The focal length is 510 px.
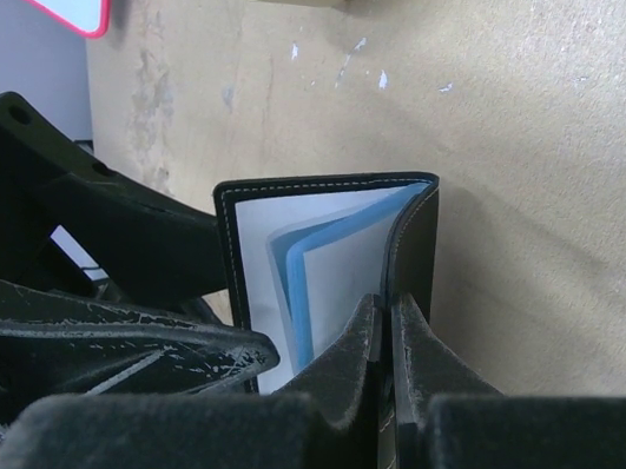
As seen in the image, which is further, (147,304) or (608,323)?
(147,304)

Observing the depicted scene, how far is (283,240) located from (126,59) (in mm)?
405

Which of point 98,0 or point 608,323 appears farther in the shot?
point 98,0

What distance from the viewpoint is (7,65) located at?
0.622m

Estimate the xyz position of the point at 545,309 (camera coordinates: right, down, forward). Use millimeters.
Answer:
(83, 27, 172)

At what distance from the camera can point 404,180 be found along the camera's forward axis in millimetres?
183

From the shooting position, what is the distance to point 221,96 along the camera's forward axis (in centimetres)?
35.4

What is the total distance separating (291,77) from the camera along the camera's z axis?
0.281 metres

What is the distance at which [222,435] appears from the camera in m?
0.033

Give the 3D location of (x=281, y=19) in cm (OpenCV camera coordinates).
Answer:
(-1.6, -11.4, 28.0)

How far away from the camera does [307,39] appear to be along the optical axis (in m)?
0.263

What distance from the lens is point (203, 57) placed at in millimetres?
366

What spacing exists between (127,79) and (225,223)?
1.303 ft

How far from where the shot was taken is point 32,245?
207 millimetres

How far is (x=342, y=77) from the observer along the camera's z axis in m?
0.245

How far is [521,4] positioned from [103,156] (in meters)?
0.560

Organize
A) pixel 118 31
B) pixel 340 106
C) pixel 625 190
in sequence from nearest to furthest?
pixel 625 190
pixel 340 106
pixel 118 31

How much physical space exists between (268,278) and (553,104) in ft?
0.356

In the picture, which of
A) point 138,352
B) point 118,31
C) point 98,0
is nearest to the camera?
point 138,352

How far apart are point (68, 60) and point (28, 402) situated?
0.572 meters

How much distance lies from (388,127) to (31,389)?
0.163 meters

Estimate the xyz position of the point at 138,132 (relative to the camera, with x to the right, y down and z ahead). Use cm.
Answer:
(-16.0, -9.5, 51.2)

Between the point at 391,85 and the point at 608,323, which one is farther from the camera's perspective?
the point at 391,85
